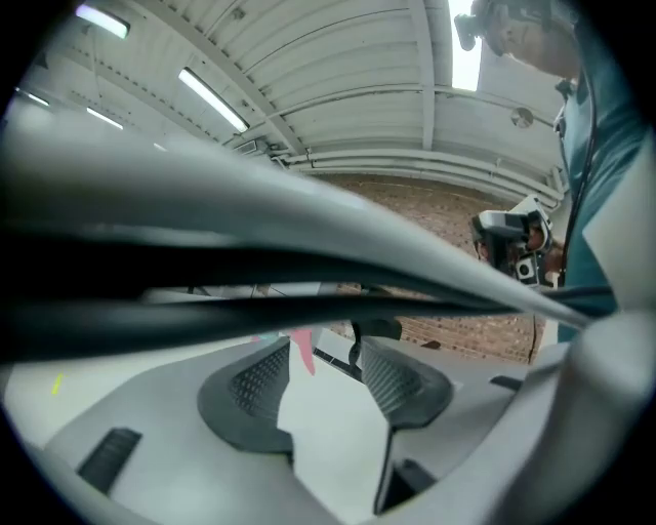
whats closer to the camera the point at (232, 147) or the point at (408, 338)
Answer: The point at (408, 338)
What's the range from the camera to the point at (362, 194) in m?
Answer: Approximately 1.96 metres
